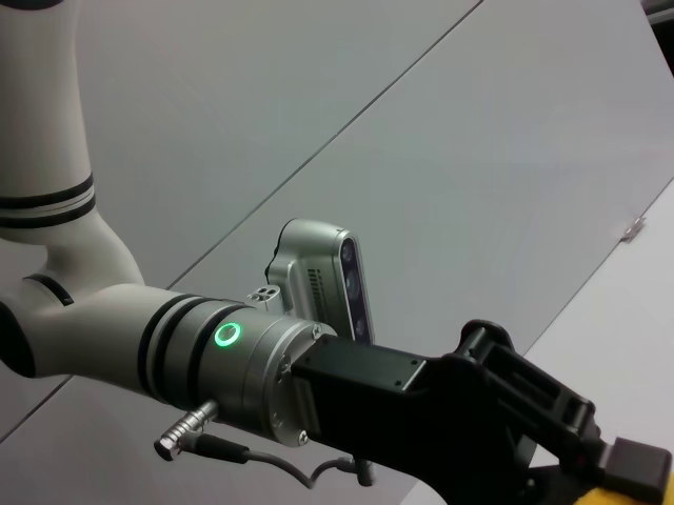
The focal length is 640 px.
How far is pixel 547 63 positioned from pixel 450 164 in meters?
0.186

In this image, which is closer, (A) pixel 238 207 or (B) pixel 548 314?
(A) pixel 238 207

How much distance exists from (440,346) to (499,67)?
1.136 ft

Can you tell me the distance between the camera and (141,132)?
615 mm

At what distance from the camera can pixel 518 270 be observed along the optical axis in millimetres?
830

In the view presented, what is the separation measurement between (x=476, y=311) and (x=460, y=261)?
0.072m

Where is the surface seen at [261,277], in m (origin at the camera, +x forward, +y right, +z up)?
(0.695, -0.090, -0.025)

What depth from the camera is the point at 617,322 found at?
0.797m

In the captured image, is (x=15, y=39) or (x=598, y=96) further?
(x=598, y=96)

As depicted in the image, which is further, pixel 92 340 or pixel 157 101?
pixel 157 101

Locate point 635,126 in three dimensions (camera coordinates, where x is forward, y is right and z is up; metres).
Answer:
(0.893, 0.404, 0.177)

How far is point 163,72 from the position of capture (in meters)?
0.613

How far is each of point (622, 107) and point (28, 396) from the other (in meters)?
0.801

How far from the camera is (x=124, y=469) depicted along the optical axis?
2.146 ft

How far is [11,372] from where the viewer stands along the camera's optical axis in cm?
59.4

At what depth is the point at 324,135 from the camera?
0.693 m

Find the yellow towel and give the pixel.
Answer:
(603, 499)

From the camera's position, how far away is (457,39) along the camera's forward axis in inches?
28.75
